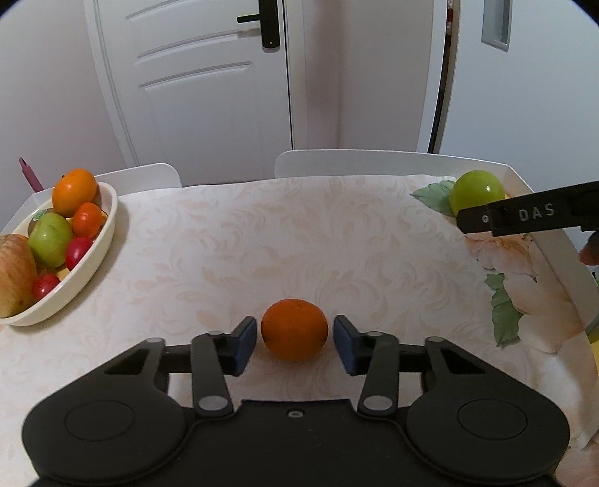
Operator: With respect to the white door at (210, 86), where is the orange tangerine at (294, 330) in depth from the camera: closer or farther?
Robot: closer
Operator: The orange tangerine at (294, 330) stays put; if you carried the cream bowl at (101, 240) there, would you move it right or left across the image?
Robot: right
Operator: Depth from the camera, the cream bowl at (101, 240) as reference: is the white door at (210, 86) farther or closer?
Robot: farther
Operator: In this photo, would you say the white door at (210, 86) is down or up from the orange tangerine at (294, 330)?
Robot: up
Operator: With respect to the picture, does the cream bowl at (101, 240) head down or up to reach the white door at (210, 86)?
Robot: up
